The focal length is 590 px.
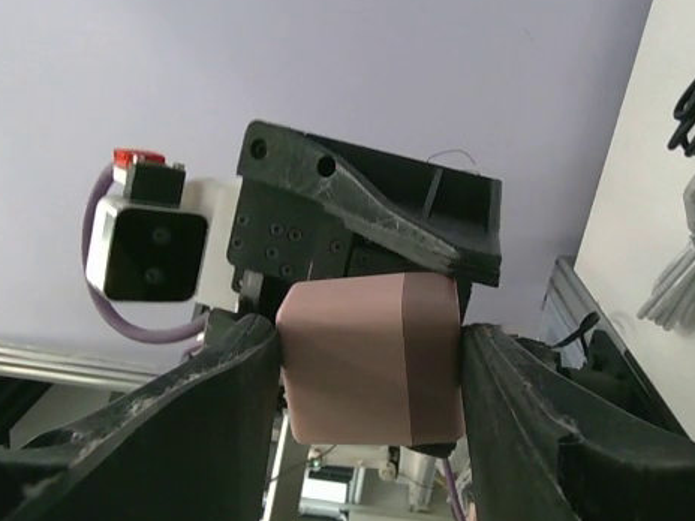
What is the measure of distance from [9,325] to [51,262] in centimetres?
14.6

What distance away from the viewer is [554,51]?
0.72 m

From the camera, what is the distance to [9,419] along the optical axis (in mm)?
3746

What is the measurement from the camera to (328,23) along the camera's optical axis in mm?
733

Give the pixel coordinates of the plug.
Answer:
(372, 358)

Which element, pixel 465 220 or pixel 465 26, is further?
pixel 465 26

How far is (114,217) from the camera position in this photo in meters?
0.24

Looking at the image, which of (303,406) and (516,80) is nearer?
(303,406)

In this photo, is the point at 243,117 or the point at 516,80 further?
the point at 243,117

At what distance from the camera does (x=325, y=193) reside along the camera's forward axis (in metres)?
0.20

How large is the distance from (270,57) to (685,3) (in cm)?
47.9

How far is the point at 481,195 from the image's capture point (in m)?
0.21

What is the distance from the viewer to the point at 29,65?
2.590ft

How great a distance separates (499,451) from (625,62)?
2.485 ft

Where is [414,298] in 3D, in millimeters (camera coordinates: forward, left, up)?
(137, -16, -9)

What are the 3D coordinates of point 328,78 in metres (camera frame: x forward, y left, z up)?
(0.760, 0.024, 0.236)

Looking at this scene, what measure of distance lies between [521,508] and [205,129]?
78.5cm

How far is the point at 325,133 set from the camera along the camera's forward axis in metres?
0.79
